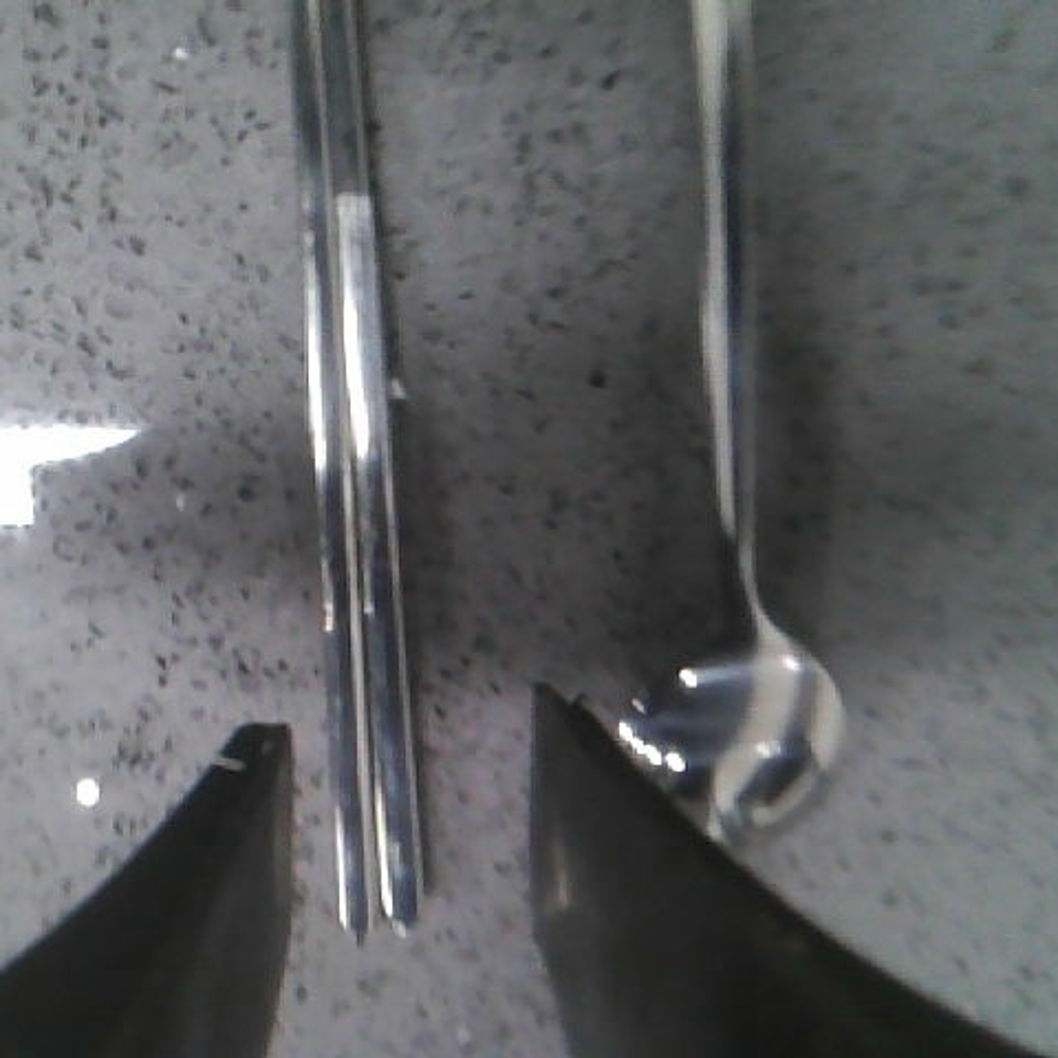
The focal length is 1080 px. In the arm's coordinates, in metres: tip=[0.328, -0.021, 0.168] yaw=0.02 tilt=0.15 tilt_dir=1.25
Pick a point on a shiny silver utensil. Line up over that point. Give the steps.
Shiny silver utensil: at (349, 373)
Going straight down, the gripper lands at: (405, 638)
Offset right in the image ≈ -0.006 m
Offset up in the image ≈ 0.041 m
Image right, in the arm's axes = (cos(yaw), sin(yaw)) = (cos(0.02), sin(0.02)) = (1.000, 0.020)
Image up, in the arm's axes = (-sin(yaw), cos(yaw)) = (-0.020, 1.000)
Move = offset right × image right + offset up × image up = -0.006 × (1.000, 0.020) + 0.041 × (-0.020, 1.000) = (-0.007, 0.041) m
Target = tip + move = (0.328, -0.021) + (-0.007, 0.041) = (0.321, 0.020) m
Distance to move = √((-0.007)² + 0.041²) = 0.042 m
Lined up already (within 0.02 m)? 0.042 ≥ 0.02, so no
